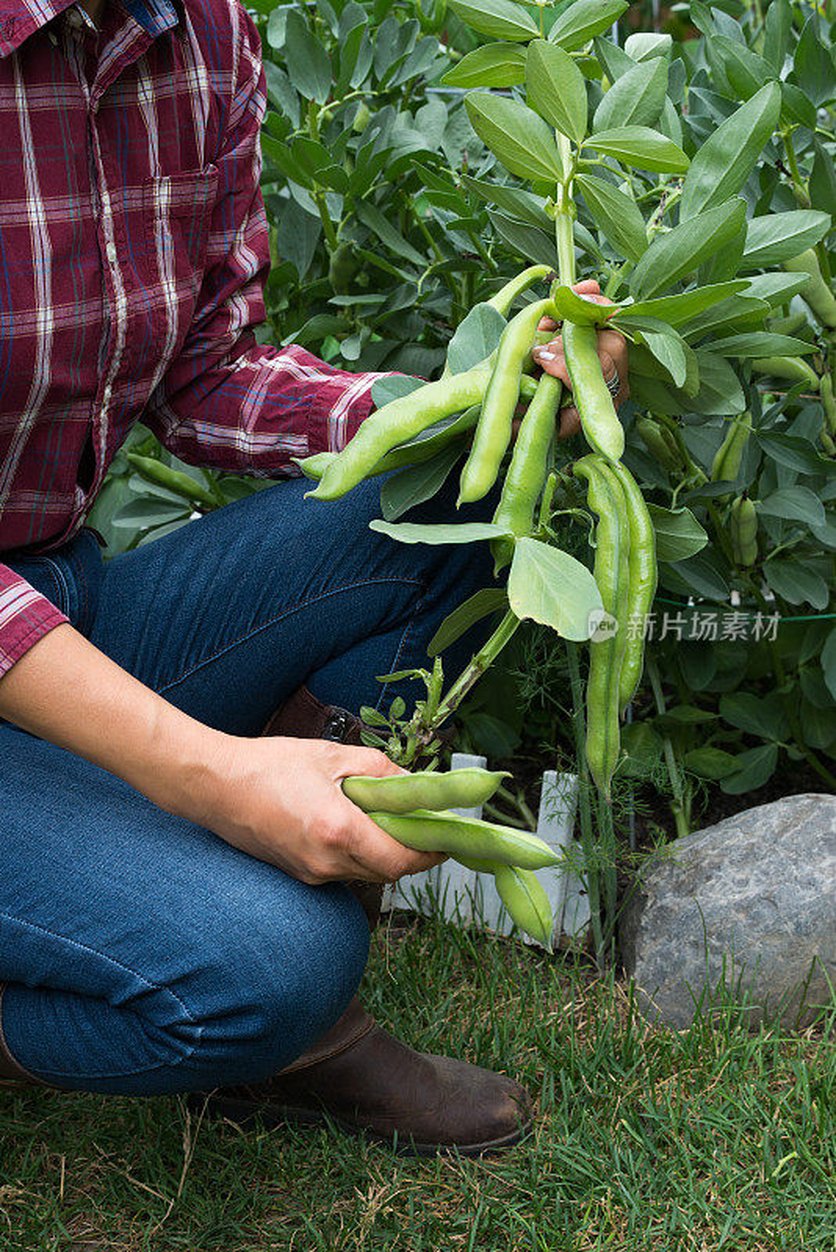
* **lens-to-green bean pod at (609, 645) distance:** 43.1 in
* **the green bean pod at (609, 645) long side:** 7.4 in
* **the brown leather boot at (373, 1054) range from camera:** 49.4 in
